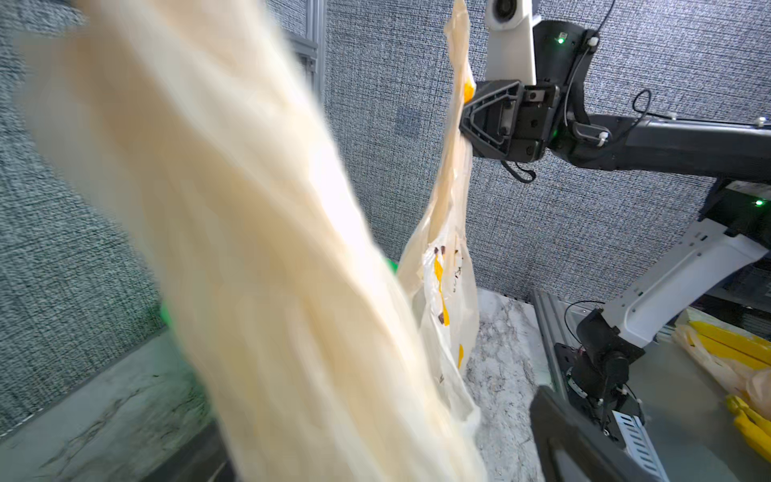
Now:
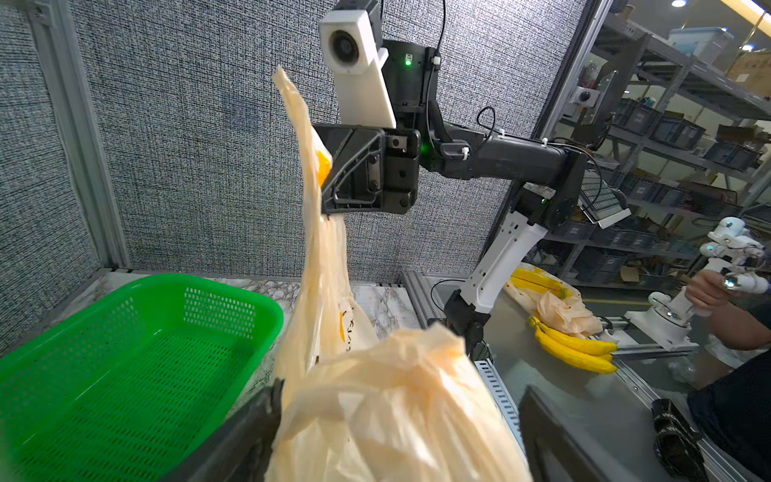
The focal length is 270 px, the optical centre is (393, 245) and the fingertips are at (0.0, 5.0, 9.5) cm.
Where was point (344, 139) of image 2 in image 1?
[488, 83]
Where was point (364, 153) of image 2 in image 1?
[502, 93]
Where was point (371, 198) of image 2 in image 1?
[499, 139]
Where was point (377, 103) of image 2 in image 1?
[522, 59]
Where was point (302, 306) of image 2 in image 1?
[430, 212]
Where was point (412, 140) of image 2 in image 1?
[549, 94]
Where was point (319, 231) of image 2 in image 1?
[454, 143]
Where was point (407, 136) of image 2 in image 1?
[546, 89]
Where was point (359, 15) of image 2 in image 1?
out of view
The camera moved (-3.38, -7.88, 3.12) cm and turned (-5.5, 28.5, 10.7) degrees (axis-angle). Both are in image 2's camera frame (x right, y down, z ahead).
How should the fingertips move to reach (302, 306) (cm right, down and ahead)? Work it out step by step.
Match in image 1: (430, 212)
Lens distortion: small
Corrected for the turn = (430, 212) rotated by (5.5, -28.5, -10.7) degrees = (281, 188)
Disparity in y = 188 - 306 = -118 px
Pixels from centre = 188 - 245 = -57 px
Depth = (focal length × move down - pixels from centre × move ahead) / disparity = (270 × (-7.88) - (-57) × 3.12) / (-118) = (-2127.6 - (-177.84)) / (-118) = -1949.76 / (-118) = 16.5 cm
Right of the camera ≈ -5.6 cm
Down from the camera ≈ 3.5 cm
From the fingertips = (right, down, depth) - fingertips = (-5.6, 3.5, 16.5) - (0.0, 5.0, 9.5) = (-5.6, -1.5, 7.0) cm
Between the fingers? no
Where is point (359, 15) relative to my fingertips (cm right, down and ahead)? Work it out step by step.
Match in image 1: out of view, so can't triangulate
Depth ≈ 17.7 cm
Right of the camera ≈ -2.3 cm
Down from the camera ≈ -14.2 cm
From the fingertips = (right, down, depth) - fingertips = (-2.3, -14.2, 17.7) - (0.0, 5.0, 9.5) = (-2.3, -19.2, 8.2) cm
Between the fingers? no
